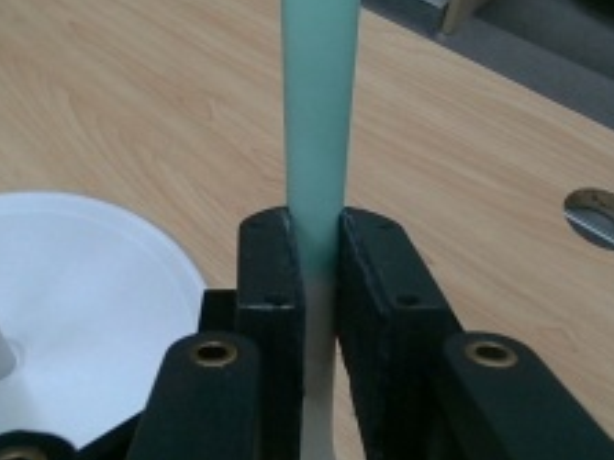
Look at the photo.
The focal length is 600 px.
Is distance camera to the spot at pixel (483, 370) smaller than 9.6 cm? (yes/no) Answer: Yes.
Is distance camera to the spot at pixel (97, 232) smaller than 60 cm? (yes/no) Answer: Yes.
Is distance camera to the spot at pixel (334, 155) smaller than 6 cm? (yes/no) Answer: No.
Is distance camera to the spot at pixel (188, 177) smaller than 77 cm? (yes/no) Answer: Yes.
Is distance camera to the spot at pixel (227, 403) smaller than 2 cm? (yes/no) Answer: No.
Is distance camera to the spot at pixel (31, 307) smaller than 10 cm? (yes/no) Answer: No.
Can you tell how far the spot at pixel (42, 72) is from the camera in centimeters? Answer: The spot at pixel (42, 72) sits about 40.5 cm away.
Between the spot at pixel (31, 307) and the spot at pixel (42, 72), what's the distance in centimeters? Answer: Estimated: 19.8 cm.
